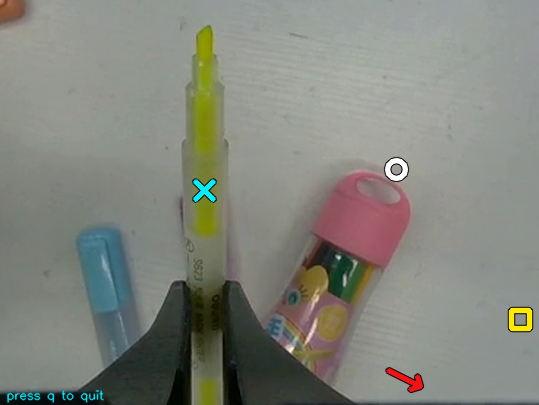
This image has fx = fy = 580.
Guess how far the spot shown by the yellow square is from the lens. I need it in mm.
~335mm.
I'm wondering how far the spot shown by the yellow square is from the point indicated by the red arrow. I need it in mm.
~67mm.
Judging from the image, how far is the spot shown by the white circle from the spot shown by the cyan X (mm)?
~217mm.
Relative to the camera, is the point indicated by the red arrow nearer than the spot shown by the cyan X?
No.
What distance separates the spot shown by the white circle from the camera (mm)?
~325mm.
